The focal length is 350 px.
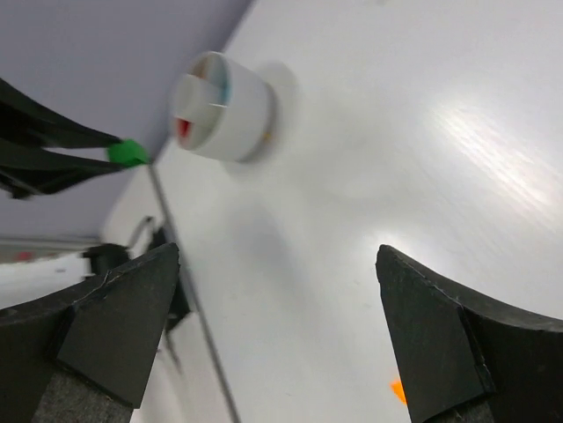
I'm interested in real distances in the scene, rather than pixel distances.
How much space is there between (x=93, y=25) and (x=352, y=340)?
630mm

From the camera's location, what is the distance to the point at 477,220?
0.32m

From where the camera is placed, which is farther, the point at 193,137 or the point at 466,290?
the point at 193,137

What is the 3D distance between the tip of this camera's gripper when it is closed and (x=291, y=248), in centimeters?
32.2

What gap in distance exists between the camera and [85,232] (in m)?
0.90

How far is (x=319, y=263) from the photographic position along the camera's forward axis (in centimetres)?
43.5

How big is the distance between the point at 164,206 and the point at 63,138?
39.1 cm

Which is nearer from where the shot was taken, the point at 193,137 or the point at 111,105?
the point at 193,137

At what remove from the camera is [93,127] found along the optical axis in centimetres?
70.0

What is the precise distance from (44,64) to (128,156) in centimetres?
38.0

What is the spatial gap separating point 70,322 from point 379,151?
36.6 cm

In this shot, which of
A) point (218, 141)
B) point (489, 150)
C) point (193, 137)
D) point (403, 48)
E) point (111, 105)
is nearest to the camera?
point (489, 150)

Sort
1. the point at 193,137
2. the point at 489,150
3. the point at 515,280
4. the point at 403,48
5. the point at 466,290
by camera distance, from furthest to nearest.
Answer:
the point at 193,137 → the point at 403,48 → the point at 489,150 → the point at 515,280 → the point at 466,290

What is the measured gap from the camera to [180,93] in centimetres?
50.1

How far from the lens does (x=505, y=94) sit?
0.32 m

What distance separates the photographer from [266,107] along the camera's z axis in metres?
0.50

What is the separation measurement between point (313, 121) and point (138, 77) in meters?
0.40

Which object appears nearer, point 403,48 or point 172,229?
point 403,48

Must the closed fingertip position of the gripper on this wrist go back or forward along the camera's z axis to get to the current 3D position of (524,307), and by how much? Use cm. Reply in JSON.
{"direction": "forward", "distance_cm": 13.7}

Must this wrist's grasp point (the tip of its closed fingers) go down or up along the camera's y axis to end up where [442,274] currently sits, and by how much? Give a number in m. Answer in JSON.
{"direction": "down", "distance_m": 0.044}

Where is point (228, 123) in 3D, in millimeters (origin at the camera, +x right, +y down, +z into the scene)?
(-81, -115, 463)

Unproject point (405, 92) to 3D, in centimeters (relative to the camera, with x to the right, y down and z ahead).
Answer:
(13.1, -13.0, 38.3)

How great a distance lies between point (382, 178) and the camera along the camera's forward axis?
39.0 cm

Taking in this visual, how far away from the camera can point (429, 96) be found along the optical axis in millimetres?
364

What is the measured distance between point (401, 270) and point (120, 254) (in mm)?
563

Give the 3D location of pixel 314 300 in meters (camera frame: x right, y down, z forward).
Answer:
(0.033, 0.114, 0.433)

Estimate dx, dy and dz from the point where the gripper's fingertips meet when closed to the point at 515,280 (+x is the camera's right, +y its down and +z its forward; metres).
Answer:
(0.199, 0.042, 0.144)
